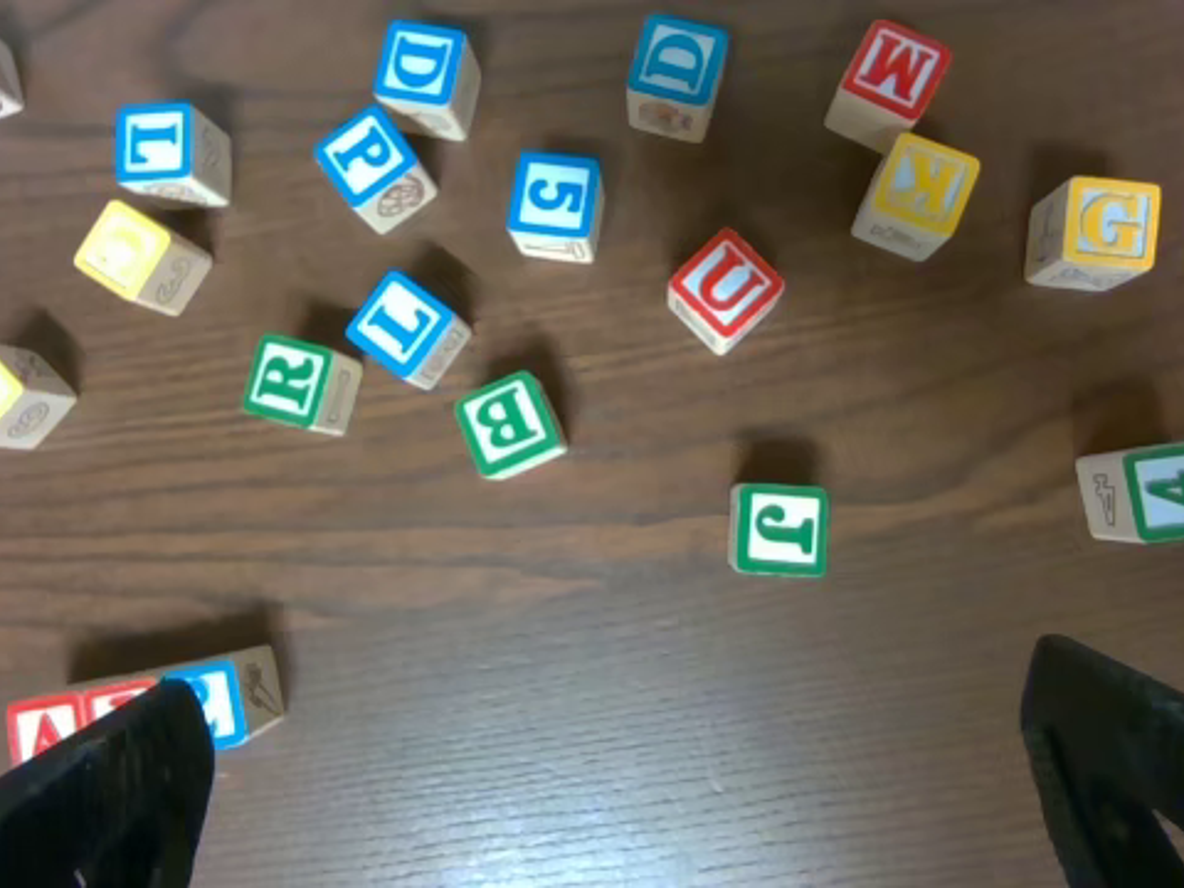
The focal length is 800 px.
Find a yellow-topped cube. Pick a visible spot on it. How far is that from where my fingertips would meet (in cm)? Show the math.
Where the fingertips would meet: at (589, 733), depth ≈ 9.5 cm
Yellow-topped cube: at (913, 205), depth ≈ 27.7 cm
Forward = object depth - fingertip depth = 27.7 - 9.5 = 18.2 cm
Right of the fingertips ≈ 11.2 cm
Down from the fingertips ≈ -11.6 cm
Straight-line distance = sqrt(forward^2 + right^2 + down^2) = sqrt(18.2^2 + 11.2^2 + (-11.6)^2) = 24.3 cm
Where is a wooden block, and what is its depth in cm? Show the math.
Location: (136, 257)
Edge pixels: (121, 297), (163, 227)
Size in the image = sqrt((163 - 121)^2 + (297 - 227)^2) = 82 px
Physical size ≈ 3.1 cm
Depth = focal length * physical size / size in the image = 800 * 3.1 / 82 = 30.2 cm
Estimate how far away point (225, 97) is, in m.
0.334
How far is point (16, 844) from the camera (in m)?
0.066
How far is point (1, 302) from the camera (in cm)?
33.5
